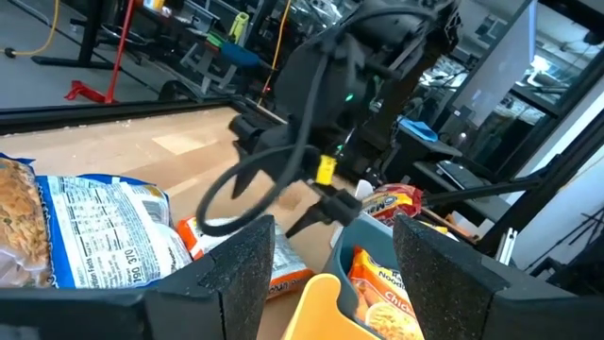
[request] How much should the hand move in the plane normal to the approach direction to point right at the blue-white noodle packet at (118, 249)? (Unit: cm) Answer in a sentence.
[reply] The in-plane displacement from the gripper axis to the blue-white noodle packet at (118, 249) amounts to 15.4 centimeters to the left and 7.9 centimeters down.
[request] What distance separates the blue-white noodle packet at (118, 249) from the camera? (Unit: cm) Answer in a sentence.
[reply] The blue-white noodle packet at (118, 249) lies at roughly 23.2 centimeters from the camera.
